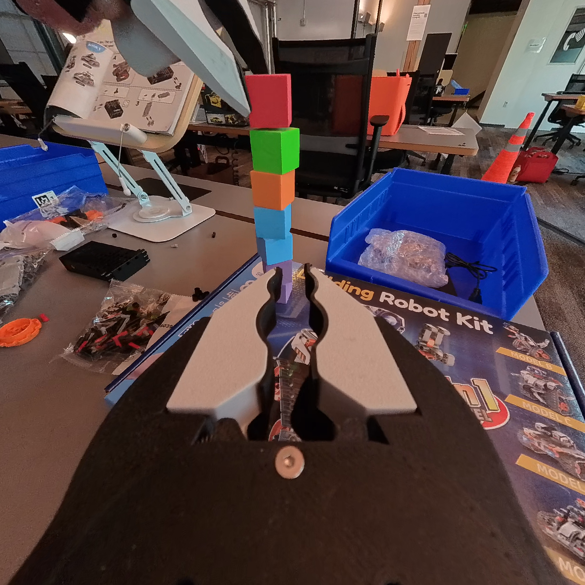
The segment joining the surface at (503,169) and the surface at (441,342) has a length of 125.0 in.
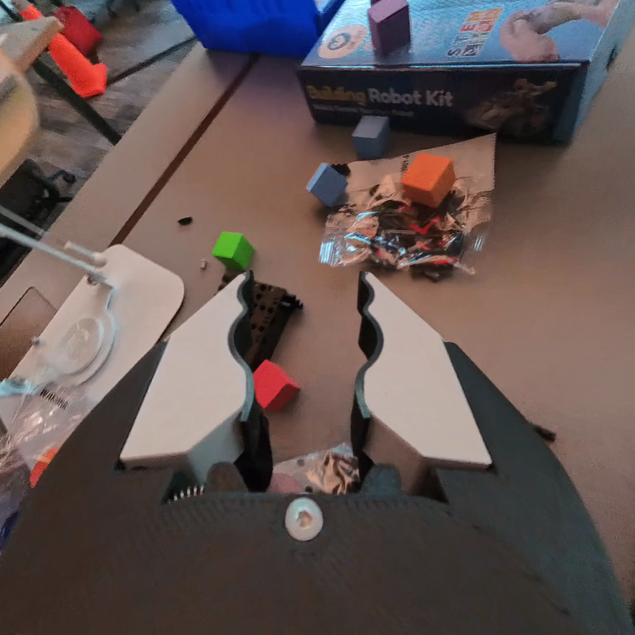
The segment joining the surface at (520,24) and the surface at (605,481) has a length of 11.4 in.
